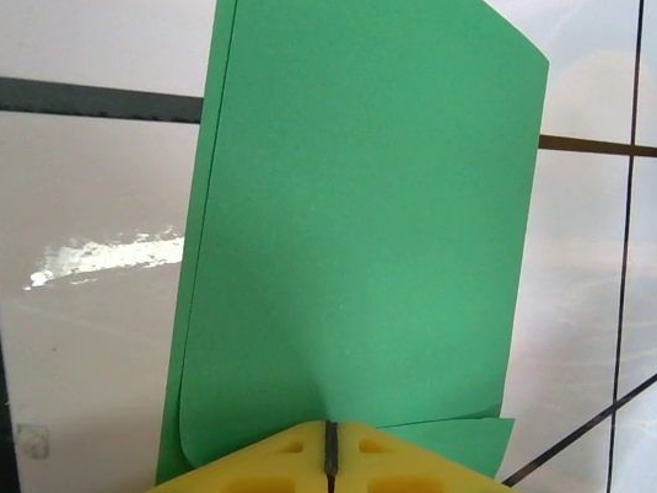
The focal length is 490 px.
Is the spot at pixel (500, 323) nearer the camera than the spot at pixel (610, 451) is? Yes.
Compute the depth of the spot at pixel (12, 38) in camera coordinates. Around 5.9 cm.
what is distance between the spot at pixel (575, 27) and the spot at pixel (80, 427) Around 16.1 cm.
